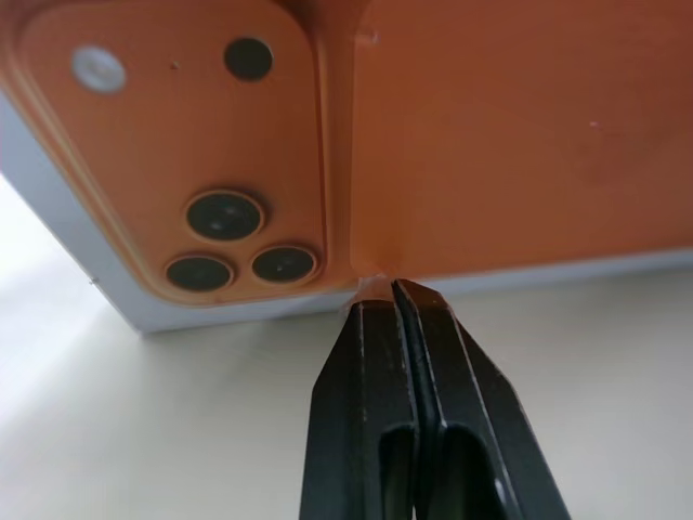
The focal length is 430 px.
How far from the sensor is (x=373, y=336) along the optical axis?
0.068 metres

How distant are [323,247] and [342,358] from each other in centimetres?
3.4

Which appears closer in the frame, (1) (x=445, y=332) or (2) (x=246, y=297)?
(1) (x=445, y=332)

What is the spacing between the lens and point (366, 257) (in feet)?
0.330

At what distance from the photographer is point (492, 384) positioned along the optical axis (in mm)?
62

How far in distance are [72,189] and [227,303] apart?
0.047m

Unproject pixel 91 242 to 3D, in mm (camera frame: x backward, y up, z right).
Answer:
(-90, 4, -54)

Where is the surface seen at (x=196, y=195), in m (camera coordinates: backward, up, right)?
(-0.081, 0.013, -0.029)

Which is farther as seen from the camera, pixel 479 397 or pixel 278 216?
pixel 278 216

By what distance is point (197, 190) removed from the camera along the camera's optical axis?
8.0 cm

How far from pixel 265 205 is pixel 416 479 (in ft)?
0.182

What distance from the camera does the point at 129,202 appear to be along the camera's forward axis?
0.263ft

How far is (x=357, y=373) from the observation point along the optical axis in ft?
0.202

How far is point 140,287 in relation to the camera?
4.13 inches

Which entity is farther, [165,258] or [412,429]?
[165,258]

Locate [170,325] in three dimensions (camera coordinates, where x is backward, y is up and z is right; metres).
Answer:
(-0.121, -0.018, -0.050)

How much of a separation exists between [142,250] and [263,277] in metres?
0.027

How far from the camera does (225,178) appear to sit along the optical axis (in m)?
0.079

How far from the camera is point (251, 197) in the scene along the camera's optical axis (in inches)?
3.27

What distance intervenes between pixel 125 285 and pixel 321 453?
75 mm

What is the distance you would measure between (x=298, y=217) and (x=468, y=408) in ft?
0.164
